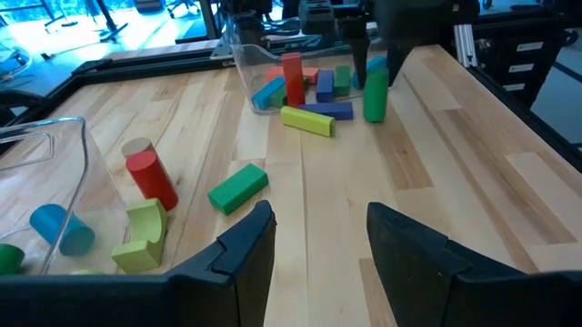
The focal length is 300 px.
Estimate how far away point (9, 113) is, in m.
0.510
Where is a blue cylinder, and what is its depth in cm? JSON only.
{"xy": [47, 217], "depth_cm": 27.8}
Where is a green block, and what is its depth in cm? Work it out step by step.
Position in the image: (247, 182)
Edge pixels: (214, 206), (262, 170)
Apparent size = √((262 - 214)² + (206 - 170)²) = 60 px
Physical size ≈ 6.3 cm
Depth = focal length × physical size / apparent size = 300 × 6.3 / 60 = 31.5 cm
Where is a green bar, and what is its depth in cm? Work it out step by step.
Position in the image: (376, 80)
Edge pixels: (376, 70), (376, 122)
Apparent size = 122 - 70 = 52 px
Physical size ≈ 6.5 cm
Depth = focal length × physical size / apparent size = 300 × 6.5 / 52 = 37.5 cm
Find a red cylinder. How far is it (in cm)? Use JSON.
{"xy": [144, 166], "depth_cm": 27.7}
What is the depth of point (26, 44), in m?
3.670
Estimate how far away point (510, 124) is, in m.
0.353
